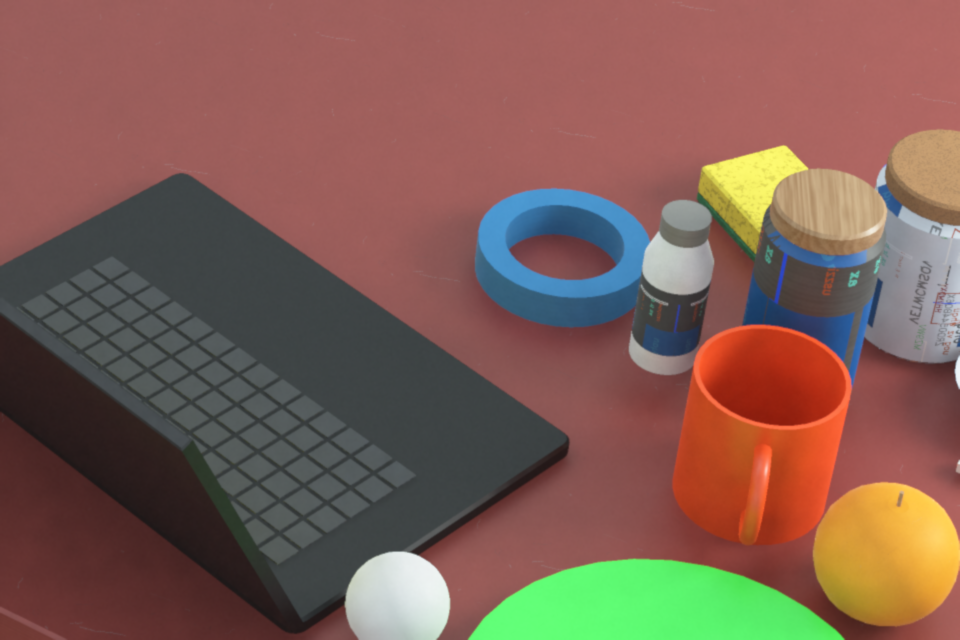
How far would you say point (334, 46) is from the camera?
7.023 ft

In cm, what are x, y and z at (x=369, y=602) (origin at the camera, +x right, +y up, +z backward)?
(-5.9, -15.2, -166.8)

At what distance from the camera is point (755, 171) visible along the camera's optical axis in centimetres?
203.0

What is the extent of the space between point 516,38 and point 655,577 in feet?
1.795

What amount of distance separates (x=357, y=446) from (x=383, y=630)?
0.171 metres

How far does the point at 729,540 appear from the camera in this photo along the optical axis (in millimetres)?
1798

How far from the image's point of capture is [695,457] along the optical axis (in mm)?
1784

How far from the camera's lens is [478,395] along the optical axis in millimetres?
1856

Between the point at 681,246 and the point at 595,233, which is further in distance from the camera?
the point at 595,233

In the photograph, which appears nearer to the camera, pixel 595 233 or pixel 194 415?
pixel 194 415

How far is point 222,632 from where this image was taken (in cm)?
170.3

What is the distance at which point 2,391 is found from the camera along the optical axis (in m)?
1.769

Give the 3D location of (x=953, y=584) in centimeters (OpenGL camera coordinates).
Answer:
(26.5, -14.8, -173.9)

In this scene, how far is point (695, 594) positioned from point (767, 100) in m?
0.507

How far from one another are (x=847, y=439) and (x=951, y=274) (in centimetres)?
11.9

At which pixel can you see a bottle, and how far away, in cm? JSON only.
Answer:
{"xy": [673, 290], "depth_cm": 186.4}

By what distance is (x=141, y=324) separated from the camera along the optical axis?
187.5 centimetres
